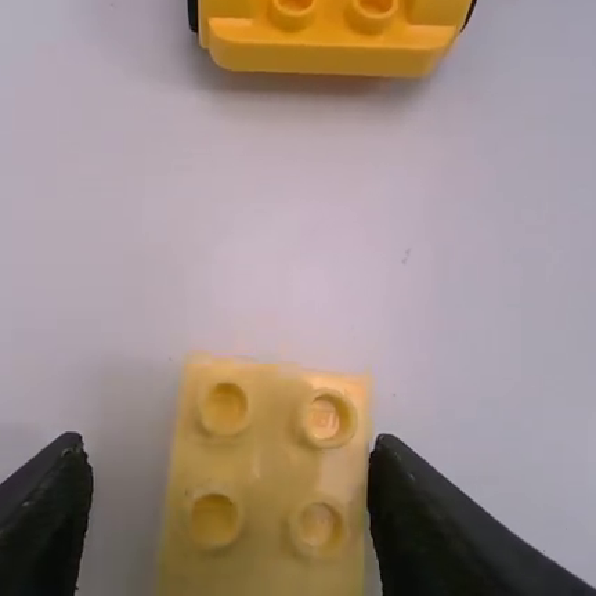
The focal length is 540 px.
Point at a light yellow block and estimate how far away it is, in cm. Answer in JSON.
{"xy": [264, 498], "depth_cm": 8.5}
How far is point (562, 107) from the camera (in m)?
0.127
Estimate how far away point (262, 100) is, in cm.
12.7
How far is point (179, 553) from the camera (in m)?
0.084
